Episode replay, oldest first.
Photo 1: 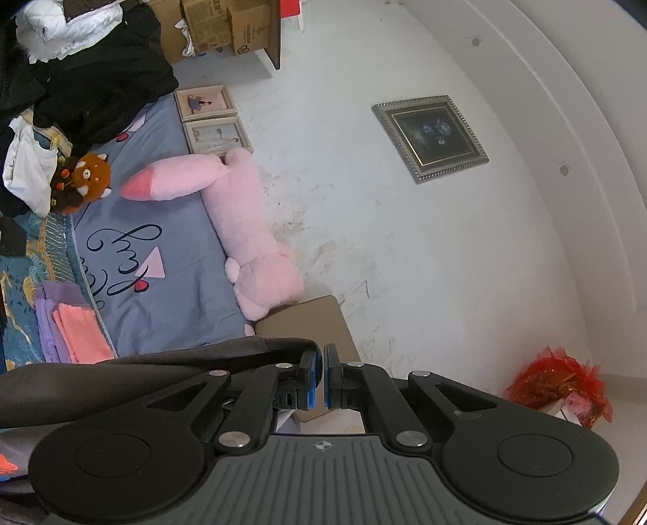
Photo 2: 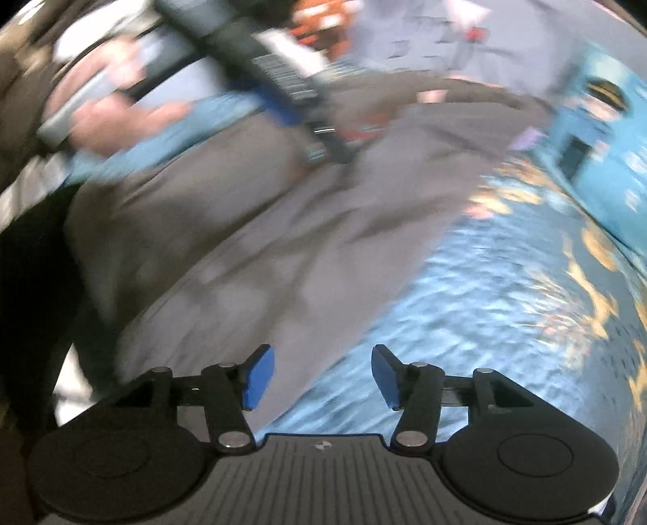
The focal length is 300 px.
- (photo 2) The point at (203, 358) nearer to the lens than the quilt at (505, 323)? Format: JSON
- {"result": true}
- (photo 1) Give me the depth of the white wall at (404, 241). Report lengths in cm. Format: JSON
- {"result_cm": 115.6}
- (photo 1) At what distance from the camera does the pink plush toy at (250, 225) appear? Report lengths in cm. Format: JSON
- {"result_cm": 95.2}
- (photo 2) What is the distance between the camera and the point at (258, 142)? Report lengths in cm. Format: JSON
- {"result_cm": 35.8}
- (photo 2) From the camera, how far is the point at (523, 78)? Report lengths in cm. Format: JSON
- {"result_cm": 42.7}
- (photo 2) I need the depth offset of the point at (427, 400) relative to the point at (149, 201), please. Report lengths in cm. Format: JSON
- {"result_cm": -22.2}
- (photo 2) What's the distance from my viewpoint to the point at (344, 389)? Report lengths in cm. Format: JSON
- {"result_cm": 19.3}
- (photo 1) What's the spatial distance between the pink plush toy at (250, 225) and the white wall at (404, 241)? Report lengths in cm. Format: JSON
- {"result_cm": 59.5}
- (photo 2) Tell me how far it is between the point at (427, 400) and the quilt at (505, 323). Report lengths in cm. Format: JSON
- {"result_cm": 20.8}
